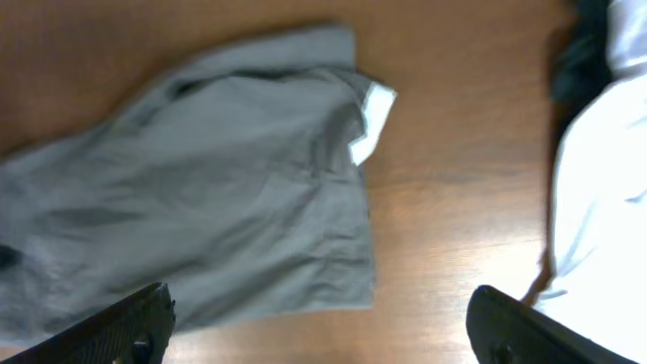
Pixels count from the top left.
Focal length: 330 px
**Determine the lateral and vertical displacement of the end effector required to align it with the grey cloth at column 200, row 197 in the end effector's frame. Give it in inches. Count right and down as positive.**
(-5.8, 4.5)

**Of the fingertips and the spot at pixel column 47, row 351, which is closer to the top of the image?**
the fingertips

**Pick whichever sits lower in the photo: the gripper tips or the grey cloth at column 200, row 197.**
the gripper tips

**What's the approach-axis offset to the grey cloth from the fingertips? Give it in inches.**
11.1

